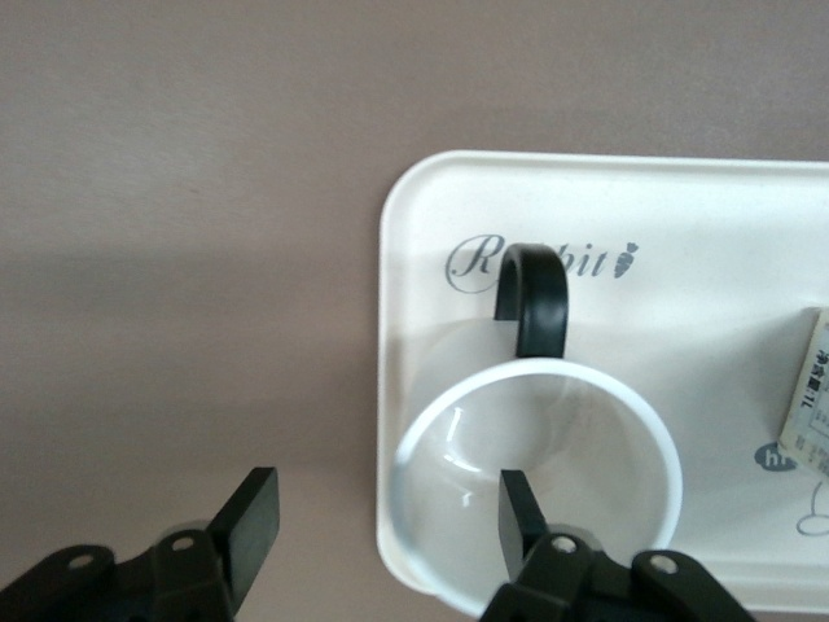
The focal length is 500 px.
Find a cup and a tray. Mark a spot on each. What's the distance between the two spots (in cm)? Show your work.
Cup: pixel (496, 402), depth ~ 24.1 cm
Tray: pixel (697, 277), depth ~ 22.7 cm
Difference in the image plane ~ 10.7 cm
Depth difference = 24.1 - 22.7 = 1.4 cm
Distance = sqrt(difference in the image plane**2 + depth difference**2) = sqrt(10.7**2 + 1.4**2) = 10.8 cm
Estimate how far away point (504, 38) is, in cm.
21.2
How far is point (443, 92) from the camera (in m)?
0.22
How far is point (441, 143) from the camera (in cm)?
22.2
